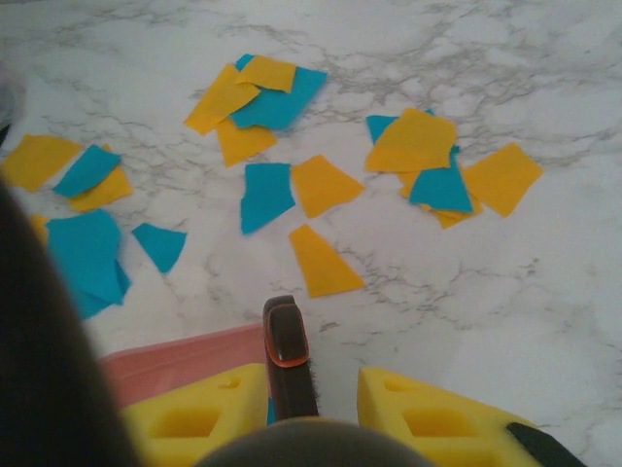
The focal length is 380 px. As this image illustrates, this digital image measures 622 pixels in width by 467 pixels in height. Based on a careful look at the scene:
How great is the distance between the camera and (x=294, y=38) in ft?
1.287

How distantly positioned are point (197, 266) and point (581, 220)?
0.964ft

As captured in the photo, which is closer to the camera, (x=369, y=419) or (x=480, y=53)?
(x=369, y=419)

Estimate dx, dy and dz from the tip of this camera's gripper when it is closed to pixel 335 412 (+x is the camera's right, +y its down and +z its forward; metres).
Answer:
(0.016, 0.078, 0.155)

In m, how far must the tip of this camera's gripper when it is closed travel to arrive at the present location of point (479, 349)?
0.201

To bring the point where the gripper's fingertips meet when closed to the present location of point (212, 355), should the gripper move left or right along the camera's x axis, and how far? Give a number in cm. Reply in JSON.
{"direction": "left", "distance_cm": 7.1}

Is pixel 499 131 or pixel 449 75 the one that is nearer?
pixel 499 131

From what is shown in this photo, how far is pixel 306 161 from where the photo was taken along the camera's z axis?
1.080 feet

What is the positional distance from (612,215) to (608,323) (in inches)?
3.29

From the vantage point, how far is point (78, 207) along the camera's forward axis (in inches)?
13.12

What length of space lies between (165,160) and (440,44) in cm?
28.4

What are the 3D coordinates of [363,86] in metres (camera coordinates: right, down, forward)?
(0.050, -0.141, 0.357)

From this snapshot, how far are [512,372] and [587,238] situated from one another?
0.116 metres

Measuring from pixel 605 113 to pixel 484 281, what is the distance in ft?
0.622

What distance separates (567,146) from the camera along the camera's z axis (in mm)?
310

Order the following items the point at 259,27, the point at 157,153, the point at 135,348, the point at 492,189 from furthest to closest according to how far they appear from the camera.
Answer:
1. the point at 259,27
2. the point at 157,153
3. the point at 492,189
4. the point at 135,348

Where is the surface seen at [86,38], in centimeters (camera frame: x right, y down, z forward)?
(-25.2, -22.3, 42.7)

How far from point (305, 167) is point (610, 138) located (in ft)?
0.821

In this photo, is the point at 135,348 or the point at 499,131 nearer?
the point at 135,348

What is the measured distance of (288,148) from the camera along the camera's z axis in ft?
1.105

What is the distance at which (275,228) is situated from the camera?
1.006ft

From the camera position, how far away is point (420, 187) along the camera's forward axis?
30.7 centimetres

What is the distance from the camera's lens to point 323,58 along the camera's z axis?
1.235ft

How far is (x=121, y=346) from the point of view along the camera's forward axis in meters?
0.280

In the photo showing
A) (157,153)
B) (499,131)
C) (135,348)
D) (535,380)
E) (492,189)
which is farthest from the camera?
(157,153)

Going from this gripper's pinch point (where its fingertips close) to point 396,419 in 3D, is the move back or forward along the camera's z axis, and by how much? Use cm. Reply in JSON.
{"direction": "back", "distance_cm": 2.9}

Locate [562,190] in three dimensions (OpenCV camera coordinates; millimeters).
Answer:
(195, -36, 294)
